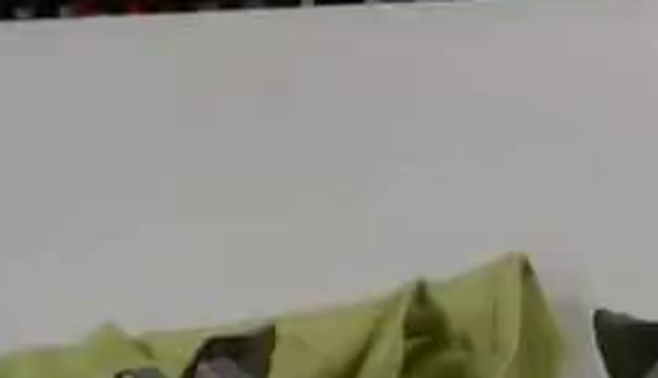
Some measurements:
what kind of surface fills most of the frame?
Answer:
plain, pale grey-white surface
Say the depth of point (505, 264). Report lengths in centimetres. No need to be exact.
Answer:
31 centimetres
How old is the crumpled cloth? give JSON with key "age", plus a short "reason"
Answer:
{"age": null, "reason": "can't tell age from a photo"}
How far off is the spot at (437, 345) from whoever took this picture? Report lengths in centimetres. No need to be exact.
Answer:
29 centimetres
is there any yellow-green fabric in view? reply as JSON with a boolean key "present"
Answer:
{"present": true}
